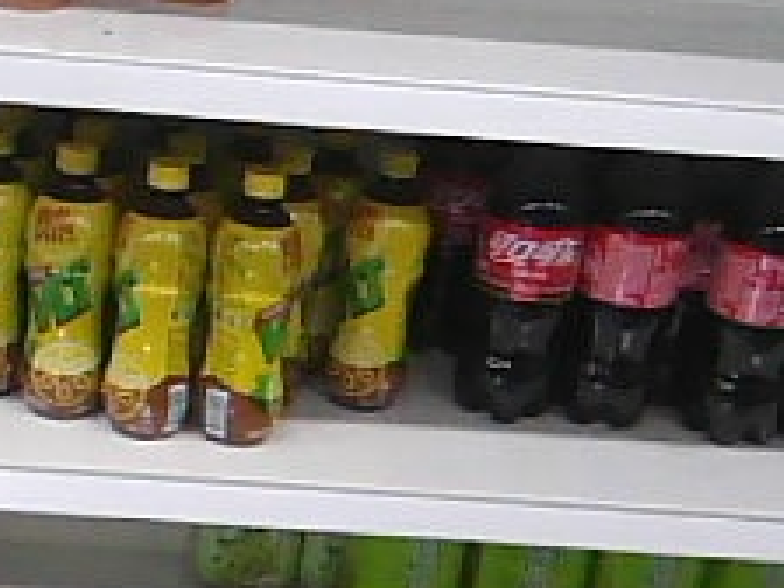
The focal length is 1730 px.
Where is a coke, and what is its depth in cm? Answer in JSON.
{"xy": [537, 225], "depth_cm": 130.6}
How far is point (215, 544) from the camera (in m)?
1.574
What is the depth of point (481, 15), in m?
1.312
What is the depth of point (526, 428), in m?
1.367
